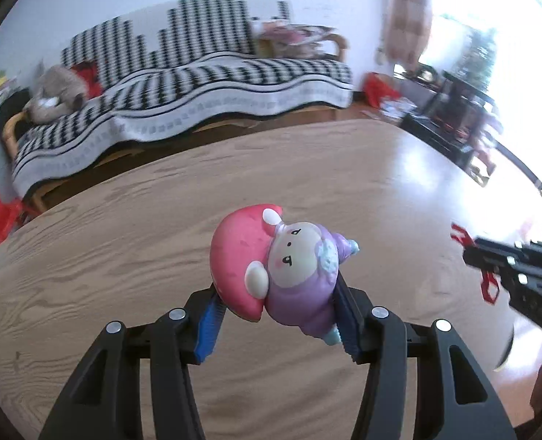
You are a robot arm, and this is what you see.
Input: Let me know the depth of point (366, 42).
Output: 57.4 in
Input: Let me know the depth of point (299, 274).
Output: 3.6 in
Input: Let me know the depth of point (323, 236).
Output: 4.0 in
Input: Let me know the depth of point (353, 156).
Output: 14.3 in
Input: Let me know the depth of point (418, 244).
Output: 9.4 in
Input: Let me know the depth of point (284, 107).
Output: 33.6 in
